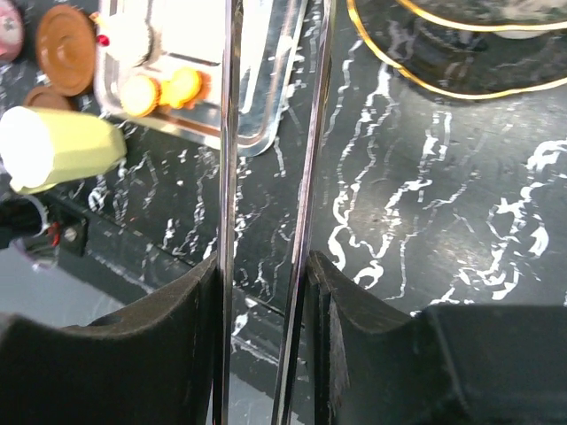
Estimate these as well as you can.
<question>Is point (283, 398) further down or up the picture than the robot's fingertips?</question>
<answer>down</answer>
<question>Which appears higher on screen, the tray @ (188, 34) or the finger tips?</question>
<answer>the tray @ (188, 34)</answer>
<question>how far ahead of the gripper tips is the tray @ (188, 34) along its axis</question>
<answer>32.7 centimetres</answer>
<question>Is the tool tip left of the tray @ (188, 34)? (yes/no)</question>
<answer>no</answer>
